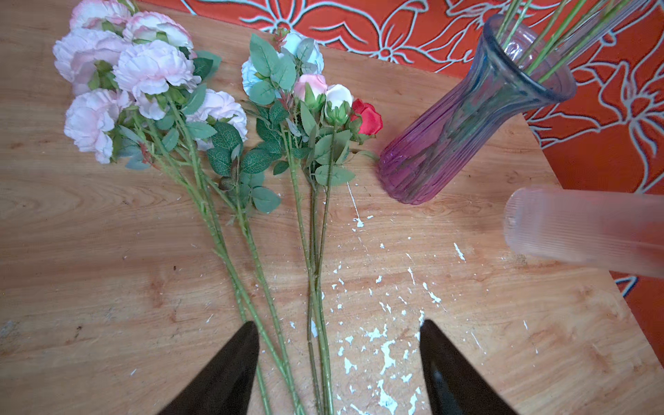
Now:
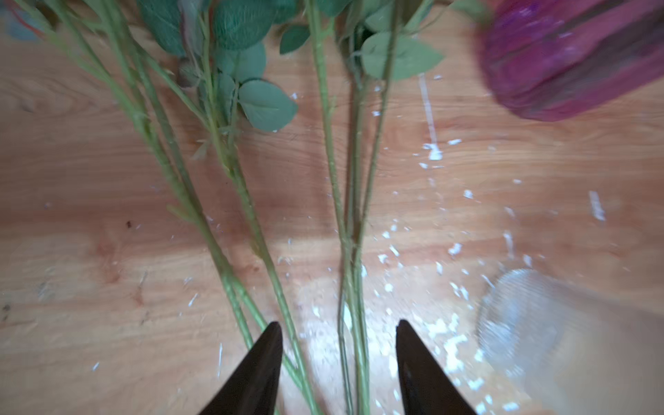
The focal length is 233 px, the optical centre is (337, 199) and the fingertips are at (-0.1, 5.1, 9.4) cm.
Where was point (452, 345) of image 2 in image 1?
[386, 347]
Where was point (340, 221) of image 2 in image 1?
[307, 262]
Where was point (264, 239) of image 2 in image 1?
[262, 272]
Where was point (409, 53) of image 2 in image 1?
[338, 174]
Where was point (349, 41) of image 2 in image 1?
[308, 169]
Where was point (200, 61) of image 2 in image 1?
[236, 178]
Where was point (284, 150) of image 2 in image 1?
[273, 223]
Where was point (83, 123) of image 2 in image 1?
[157, 210]
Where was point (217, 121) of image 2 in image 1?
[240, 205]
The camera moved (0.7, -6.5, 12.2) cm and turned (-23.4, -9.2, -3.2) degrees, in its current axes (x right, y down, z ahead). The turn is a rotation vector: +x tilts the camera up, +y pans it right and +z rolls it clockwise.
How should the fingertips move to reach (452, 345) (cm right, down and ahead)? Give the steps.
Same point in image 1: (386, 347)
Lens distortion: small
Without the rotation = (386, 347) rotated by (23.4, 9.2, 3.2) degrees = (411, 242)
Disparity in y = 242 − 345 = -103 px
Pixels from centre = 242 − 199 = 43 px
Depth = (focal length × move down − pixels from centre × move ahead) / disparity = (233 × (-6.5) − 43 × 12.2) / (-103) = (-1514.5 − 524.6) / (-103) = -2039.1 / (-103) = 19.8 cm
Right of the camera ≈ 9.8 cm
Down from the camera ≈ 11.6 cm
Offset = (right, down, depth) − fingertips = (9.8, 11.6, 19.8) − (-0.1, 5.1, 9.4) = (9.9, 6.5, 10.4) cm
Would the fingertips close on that exact spot? no
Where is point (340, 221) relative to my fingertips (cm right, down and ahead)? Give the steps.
Same point in image 1: (307, 262)
Lens distortion: small, but non-square pixels can throw off triangulation
Depth by eye ≈ 17.8 cm
Right of the camera = (x − centre x) × depth / focal length = (340 − 337) × 17.8 / 233 = 0.2 cm
Down from the camera = (y − centre y) × depth / focal length = (221 − 199) × 17.8 / 233 = 1.7 cm
Offset = (right, down, depth) − fingertips = (0.2, 1.7, 17.8) − (-0.1, 5.1, 9.4) = (0.3, -3.4, 8.4) cm
Would the fingertips close on that exact spot? no
